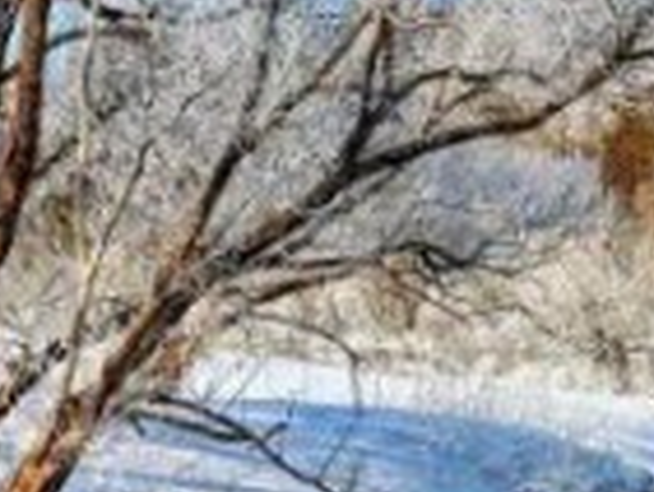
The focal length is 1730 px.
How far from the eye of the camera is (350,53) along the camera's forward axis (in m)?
12.9

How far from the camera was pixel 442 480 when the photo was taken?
17644 mm

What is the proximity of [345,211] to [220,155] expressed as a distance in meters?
1.28

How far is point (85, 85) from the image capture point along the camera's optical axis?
11.0 metres

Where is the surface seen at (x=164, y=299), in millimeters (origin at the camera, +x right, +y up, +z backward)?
(-983, -330, -11194)

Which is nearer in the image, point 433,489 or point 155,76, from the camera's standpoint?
point 155,76

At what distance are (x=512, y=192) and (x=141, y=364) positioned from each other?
3.85 m

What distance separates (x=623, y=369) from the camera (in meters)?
37.7

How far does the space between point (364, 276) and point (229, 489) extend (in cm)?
283

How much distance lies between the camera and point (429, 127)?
12.5m

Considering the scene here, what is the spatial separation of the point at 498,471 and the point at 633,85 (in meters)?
6.69

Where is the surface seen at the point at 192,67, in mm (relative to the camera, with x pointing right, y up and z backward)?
(-923, 1274, -12582)

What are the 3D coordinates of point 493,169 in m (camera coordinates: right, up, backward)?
(1.40, 0.64, -14.37)

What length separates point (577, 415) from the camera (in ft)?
74.0

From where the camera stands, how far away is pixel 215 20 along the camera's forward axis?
41.4ft

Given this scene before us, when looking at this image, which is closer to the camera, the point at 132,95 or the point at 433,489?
the point at 132,95

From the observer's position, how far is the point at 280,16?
12228mm

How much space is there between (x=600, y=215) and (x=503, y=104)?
5.71 feet

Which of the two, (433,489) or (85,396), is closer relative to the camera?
(85,396)

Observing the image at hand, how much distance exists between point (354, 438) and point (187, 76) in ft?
20.9

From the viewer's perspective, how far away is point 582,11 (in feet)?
40.2
